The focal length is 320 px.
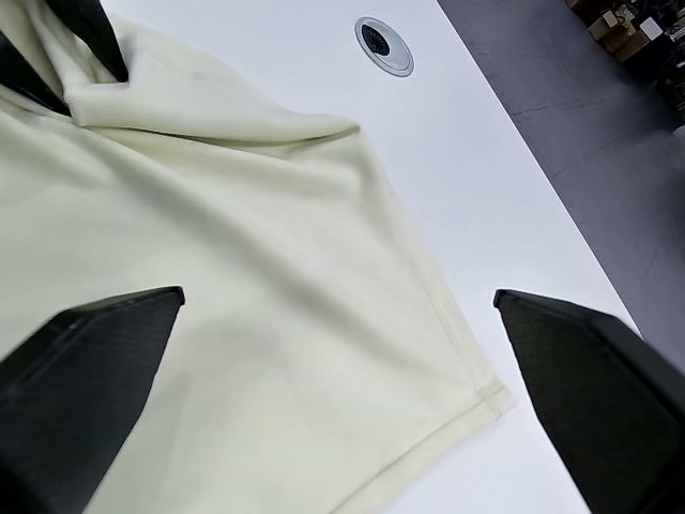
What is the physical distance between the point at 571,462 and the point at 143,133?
189 millimetres

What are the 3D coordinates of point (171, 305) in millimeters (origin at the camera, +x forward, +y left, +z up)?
(93, 49, -9)

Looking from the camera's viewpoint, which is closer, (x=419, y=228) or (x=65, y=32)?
(x=65, y=32)

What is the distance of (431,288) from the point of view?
207 mm

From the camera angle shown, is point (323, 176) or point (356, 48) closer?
point (323, 176)

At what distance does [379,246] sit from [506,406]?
0.127 metres

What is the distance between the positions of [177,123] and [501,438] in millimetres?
242

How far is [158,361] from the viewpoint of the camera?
0.288 feet

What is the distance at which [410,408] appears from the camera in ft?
0.555

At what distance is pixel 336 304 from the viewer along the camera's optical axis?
0.553 ft

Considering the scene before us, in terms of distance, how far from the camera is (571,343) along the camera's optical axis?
6.7 cm

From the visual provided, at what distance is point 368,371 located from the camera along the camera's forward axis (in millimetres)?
165

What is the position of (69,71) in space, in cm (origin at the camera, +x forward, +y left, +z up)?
(13.7, 11.7, 8.7)

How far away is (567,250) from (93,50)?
37.4cm

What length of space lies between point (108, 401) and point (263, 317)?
83 mm

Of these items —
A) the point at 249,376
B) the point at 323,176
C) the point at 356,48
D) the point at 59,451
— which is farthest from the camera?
the point at 356,48

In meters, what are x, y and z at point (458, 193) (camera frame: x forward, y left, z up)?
(0.257, -0.092, 0.064)

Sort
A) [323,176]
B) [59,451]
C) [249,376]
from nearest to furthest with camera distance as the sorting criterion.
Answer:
[59,451]
[249,376]
[323,176]

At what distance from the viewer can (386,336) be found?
17.7cm

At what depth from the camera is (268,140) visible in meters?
0.181

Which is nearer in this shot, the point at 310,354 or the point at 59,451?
the point at 59,451

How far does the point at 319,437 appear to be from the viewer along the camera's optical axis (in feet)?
0.468

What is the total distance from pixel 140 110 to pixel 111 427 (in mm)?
136
